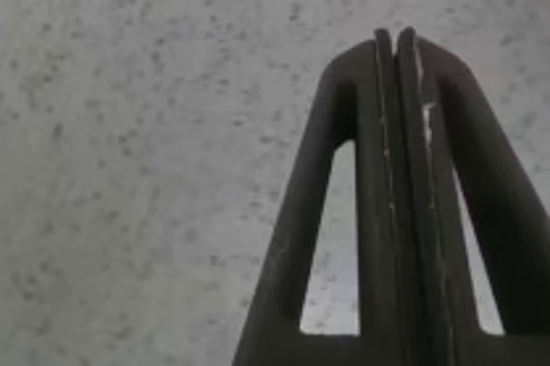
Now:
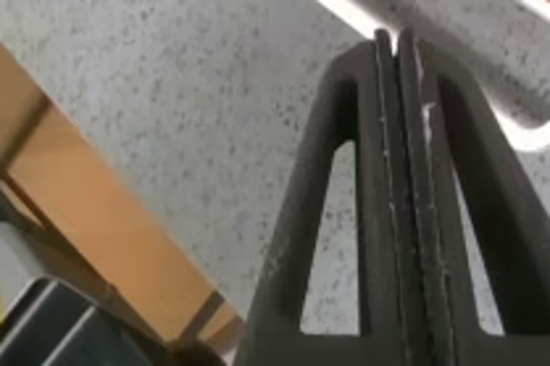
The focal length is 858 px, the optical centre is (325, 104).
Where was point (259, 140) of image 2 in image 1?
[0, 320]
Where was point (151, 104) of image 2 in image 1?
out of view
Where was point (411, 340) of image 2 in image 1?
on the gripper
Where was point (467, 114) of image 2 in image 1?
on the gripper
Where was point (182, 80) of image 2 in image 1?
out of view
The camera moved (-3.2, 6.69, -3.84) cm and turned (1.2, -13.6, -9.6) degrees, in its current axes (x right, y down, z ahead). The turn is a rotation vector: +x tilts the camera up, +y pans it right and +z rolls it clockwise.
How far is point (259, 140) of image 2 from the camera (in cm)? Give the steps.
Match in image 1: (0, 320)
Lens distortion: small
Corrected for the turn = (0, 320) rotated by (-1.2, 13.6, 9.6) degrees = (185, 288)
Parallax in y = 288 - 140 = 148 px
Pixels from centre = 288 - 104 = 184 px
Depth = (focal length * move down - pixels from centre * move ahead) / parallax = (858 * 6.69 - 184 * (-3.84)) / 148 = (5740.02 - (-706.56)) / 148 = 6446.58 / 148 = 43.6 cm
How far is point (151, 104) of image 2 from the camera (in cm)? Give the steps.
Match in image 1: out of view, so can't triangulate
Depth ~ 47.2 cm
